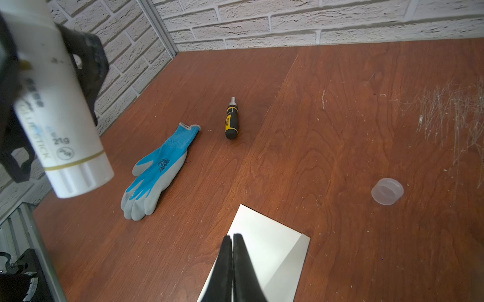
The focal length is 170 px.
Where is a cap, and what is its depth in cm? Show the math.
Position in the image: (387, 190)
Edge pixels: (377, 201), (397, 181)
Span in the image = sqrt((397 - 377)^2 + (201 - 181)^2) = 28 px
Physical span ≈ 3.5 cm
Distance = focal length * physical span / span in the image = 170 * 3.5 / 28 = 21.2 cm
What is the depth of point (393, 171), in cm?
23.9
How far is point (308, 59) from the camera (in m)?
0.429
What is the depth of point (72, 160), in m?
0.080
